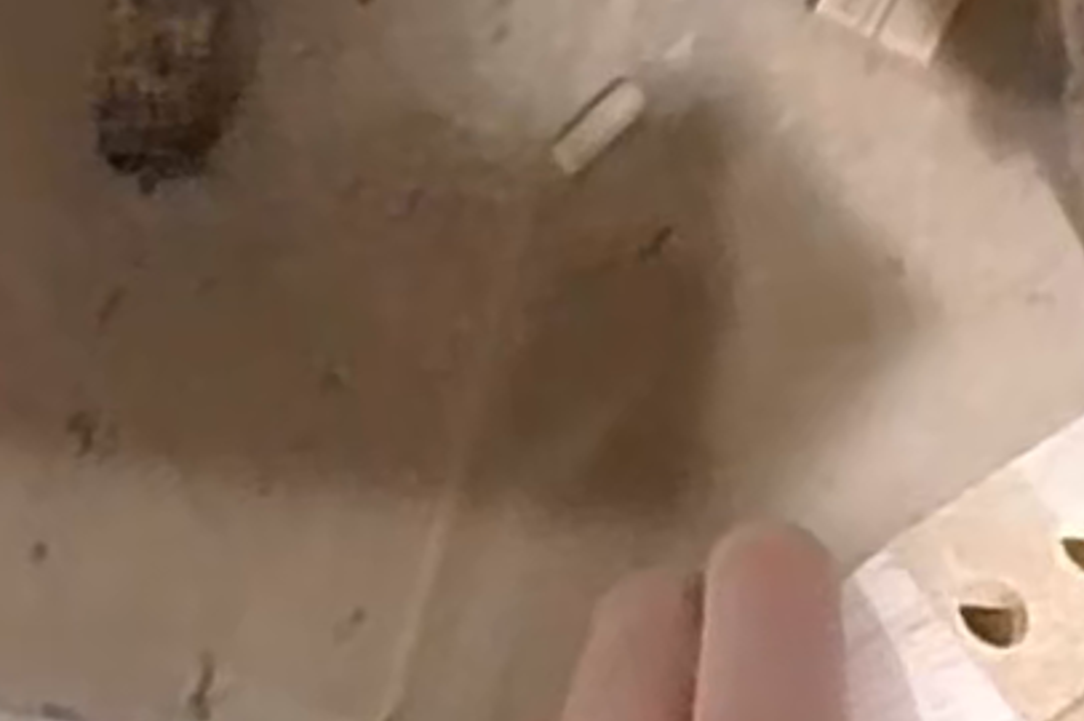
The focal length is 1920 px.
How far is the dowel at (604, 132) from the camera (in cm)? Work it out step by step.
Endpoints: (554, 166), (641, 84)
Real size ≈ 3.4 cm
Size in pixels = √((641 − 554)² + (166 − 84)²) = 120 px
Distance = focal length × real size / size in pixels = 1920 × 3.4 / 120 = 54.4 cm
